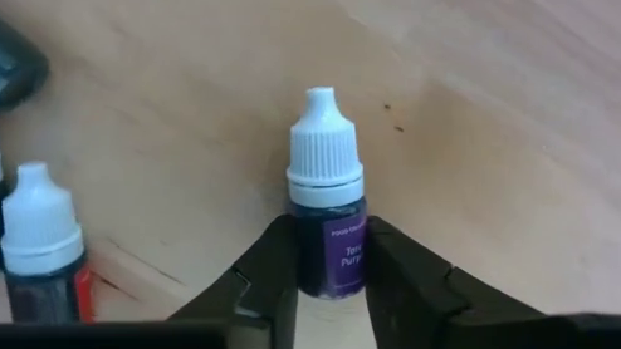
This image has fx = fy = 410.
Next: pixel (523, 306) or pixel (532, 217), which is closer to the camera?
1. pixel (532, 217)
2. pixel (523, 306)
2
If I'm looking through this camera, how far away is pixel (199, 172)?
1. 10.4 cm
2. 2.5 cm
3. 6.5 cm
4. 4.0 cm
1
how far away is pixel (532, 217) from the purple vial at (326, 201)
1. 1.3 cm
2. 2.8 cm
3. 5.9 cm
3
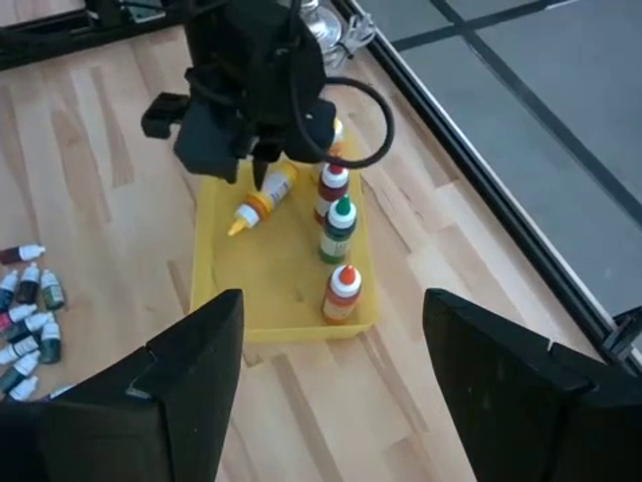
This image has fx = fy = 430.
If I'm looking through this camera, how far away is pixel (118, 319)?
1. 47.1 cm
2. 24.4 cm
1
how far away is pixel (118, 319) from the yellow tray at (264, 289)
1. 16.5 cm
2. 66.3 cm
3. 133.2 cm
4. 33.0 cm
1
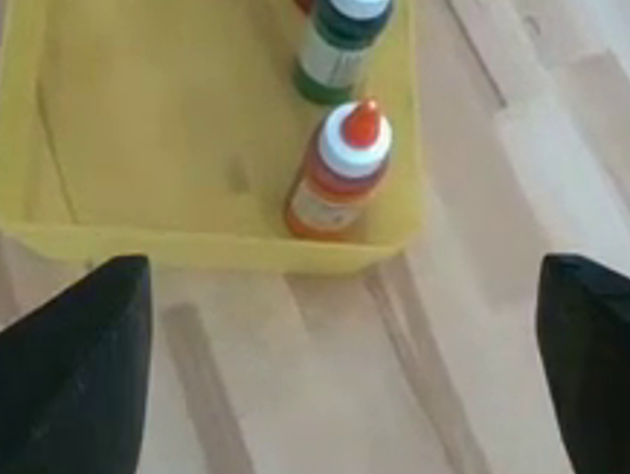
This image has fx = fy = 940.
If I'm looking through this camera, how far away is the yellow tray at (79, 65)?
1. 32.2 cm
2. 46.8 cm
2
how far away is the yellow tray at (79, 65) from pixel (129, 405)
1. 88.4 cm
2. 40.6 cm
2
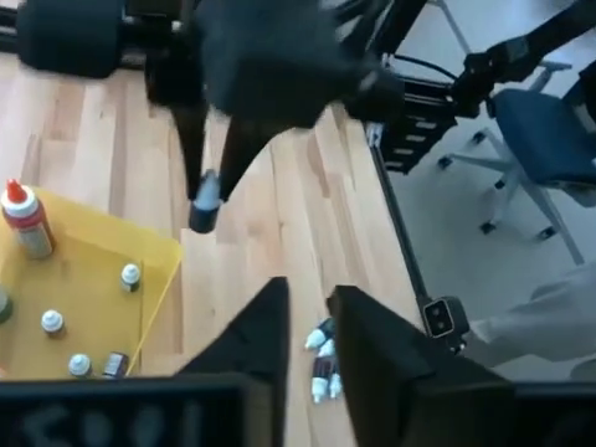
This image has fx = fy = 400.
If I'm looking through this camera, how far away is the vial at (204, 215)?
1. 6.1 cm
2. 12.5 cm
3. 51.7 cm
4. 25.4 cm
4
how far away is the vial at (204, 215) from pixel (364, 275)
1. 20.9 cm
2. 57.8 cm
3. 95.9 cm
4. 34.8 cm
4
